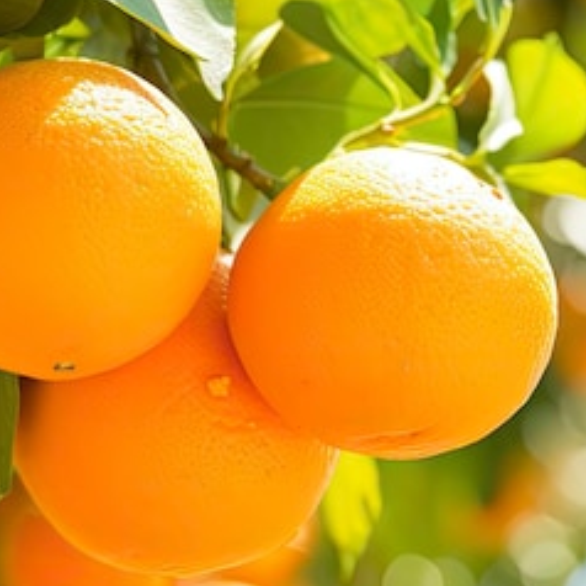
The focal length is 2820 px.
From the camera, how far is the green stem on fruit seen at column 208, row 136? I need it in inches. ~25.6 in
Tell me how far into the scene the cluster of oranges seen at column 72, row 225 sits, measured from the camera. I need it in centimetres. ~54.7 cm
